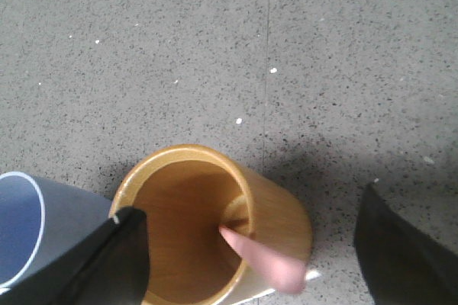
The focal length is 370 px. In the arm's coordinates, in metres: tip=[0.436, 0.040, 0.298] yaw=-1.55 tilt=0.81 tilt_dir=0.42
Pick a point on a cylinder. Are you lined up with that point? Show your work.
Cylinder: pixel (275, 213)
Where the gripper would land if it went straight down: (260, 232)
Error right in the image: about -0.020 m (measured parallel to the ground, though from here the point appears right of the landing spot)
Error up in the image: about 0.017 m
Image right, in the arm's axes = (cos(yaw), sin(yaw)) = (cos(-1.55), sin(-1.55)) = (0.021, -1.000)
Image up, in the arm's axes = (-sin(yaw), cos(yaw)) = (1.000, 0.021)
Move = error right * image right + error up * image up = -0.020 * (0.021, -1.000) + 0.017 * (1.000, 0.021) = (0.017, 0.020) m
New position = tip + move = (0.436, 0.040) + (0.017, 0.020) = (0.453, 0.060) m
Distance to move = sqrt(0.017^2 + 0.020^2) = 0.026 m
Lined up (within 0.02 m)? 0.026 >= 0.02, so no
